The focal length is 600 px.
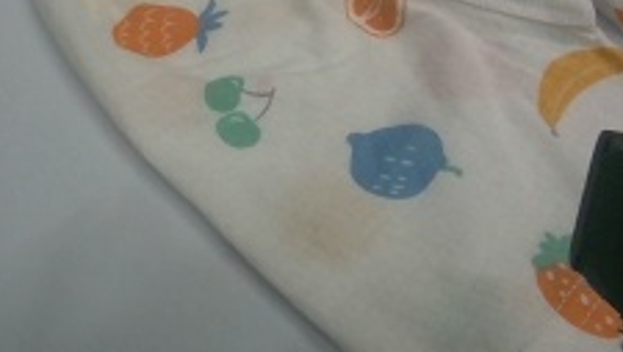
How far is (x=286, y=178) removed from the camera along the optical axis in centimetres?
18.1

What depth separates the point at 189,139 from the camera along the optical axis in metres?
0.185

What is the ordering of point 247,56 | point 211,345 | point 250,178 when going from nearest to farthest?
1. point 211,345
2. point 250,178
3. point 247,56

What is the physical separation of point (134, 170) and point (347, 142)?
0.066 metres

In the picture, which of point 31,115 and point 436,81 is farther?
point 436,81

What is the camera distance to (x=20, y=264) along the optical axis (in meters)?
0.156

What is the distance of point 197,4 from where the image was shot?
220mm

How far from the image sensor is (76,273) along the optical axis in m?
0.157

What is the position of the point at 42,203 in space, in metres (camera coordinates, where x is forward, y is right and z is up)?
(0.167, -0.078, -0.008)

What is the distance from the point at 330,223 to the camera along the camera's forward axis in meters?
0.175

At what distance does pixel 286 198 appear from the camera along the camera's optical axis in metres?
0.177

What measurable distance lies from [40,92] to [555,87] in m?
0.173

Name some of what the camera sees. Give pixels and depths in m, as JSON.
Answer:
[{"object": "shorts", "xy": [355, 73], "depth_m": 0.208}]

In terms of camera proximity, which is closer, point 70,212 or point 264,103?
point 70,212

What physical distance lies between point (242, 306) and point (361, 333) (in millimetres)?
31

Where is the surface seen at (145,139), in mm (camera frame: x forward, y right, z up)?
(183, -52, 11)

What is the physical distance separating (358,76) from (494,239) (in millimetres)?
69

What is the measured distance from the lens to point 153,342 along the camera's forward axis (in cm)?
15.0
